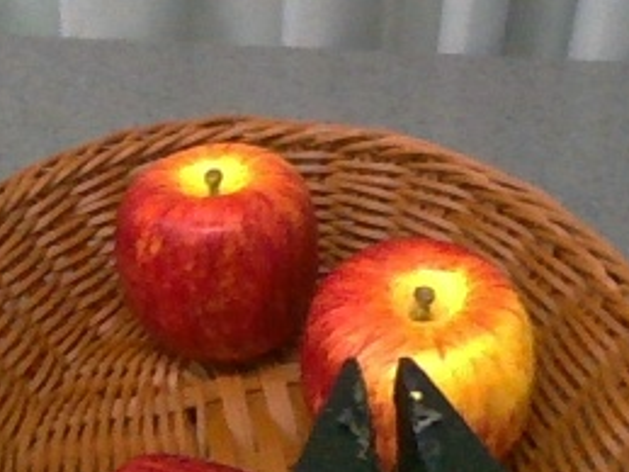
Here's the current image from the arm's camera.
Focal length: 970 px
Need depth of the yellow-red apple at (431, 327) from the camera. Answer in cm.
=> 27.4 centimetres
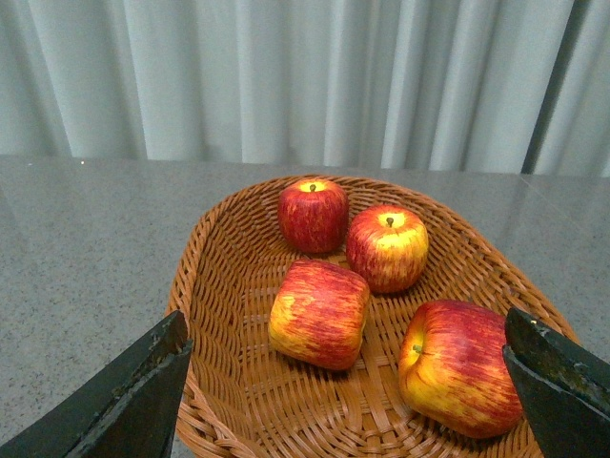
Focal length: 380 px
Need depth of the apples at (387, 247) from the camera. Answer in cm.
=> 29.8 centimetres
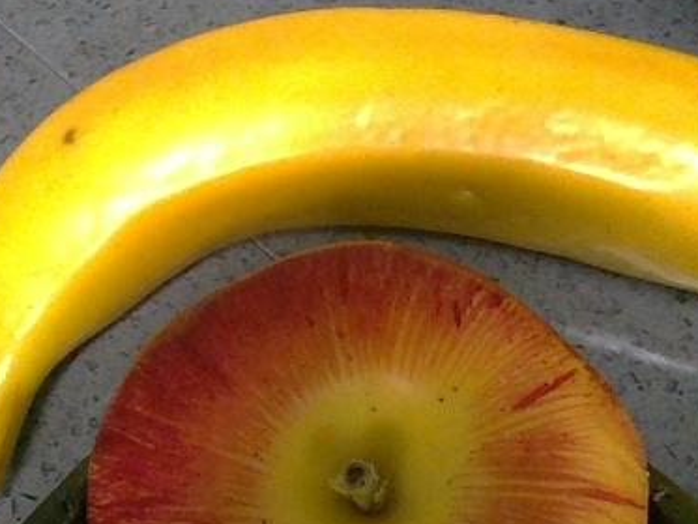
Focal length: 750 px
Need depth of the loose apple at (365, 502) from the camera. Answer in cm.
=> 7.5 centimetres
